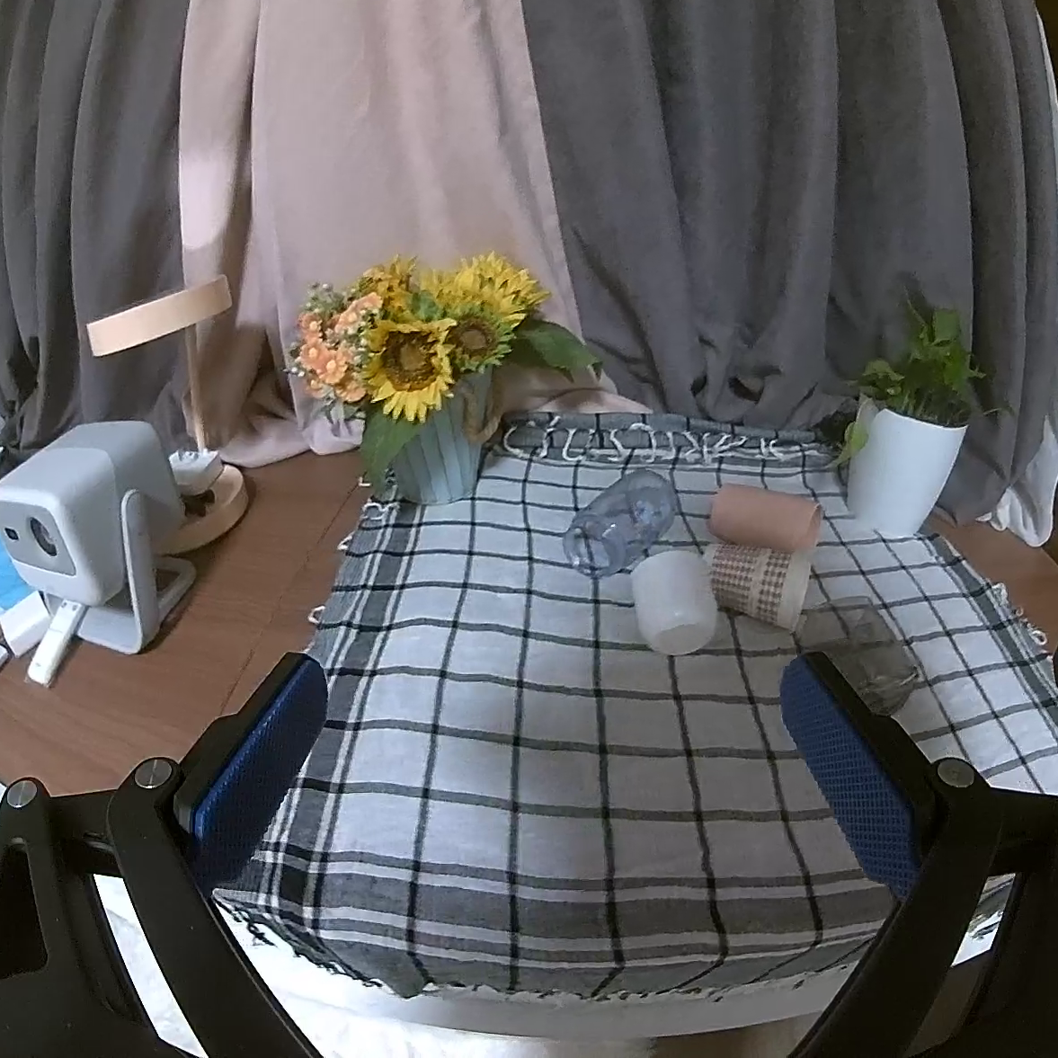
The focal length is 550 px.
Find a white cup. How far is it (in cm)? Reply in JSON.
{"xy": [674, 605], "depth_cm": 40.7}
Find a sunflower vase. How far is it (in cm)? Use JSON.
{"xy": [430, 394], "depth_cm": 46.9}
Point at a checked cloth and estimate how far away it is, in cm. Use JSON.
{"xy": [524, 744], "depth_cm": 35.5}
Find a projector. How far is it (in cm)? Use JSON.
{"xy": [84, 520], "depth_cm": 32.5}
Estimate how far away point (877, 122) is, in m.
0.464
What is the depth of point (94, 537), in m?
0.337
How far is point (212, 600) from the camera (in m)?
0.472
